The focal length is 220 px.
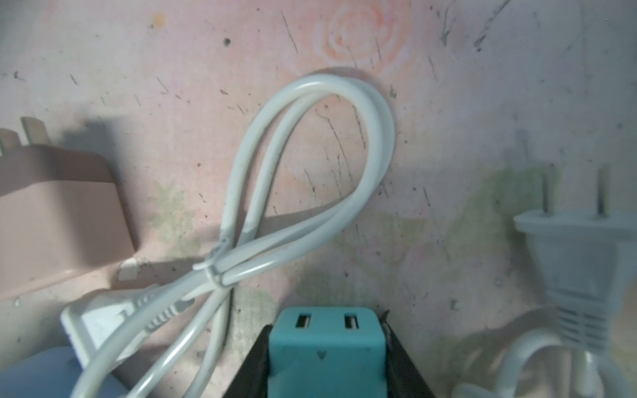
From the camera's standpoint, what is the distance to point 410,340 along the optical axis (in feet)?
0.318

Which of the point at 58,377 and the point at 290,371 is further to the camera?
the point at 58,377

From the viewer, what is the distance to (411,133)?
3.70 inches

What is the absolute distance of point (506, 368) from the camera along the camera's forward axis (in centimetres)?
8.8

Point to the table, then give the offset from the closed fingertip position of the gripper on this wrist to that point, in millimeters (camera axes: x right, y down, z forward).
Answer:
(483,86), offset (65, -96, -4)

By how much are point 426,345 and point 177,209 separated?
123 mm

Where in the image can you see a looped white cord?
(327,84)

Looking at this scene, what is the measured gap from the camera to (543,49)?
89 millimetres

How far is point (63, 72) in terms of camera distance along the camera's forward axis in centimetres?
10.5

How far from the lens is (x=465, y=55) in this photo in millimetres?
91

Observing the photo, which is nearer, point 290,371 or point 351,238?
point 290,371

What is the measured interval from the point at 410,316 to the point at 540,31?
12.0 centimetres

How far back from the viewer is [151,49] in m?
0.102

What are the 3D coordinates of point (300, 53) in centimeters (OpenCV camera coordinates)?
(-0.9, -6.2, 9.7)

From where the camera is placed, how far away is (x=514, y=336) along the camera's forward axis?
93 mm

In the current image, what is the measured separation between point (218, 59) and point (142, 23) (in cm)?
4.0

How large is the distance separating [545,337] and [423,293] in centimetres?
4.7

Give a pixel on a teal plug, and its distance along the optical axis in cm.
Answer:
(325, 355), 7.1 cm

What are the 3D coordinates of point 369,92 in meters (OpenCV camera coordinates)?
(0.020, -0.044, 0.093)
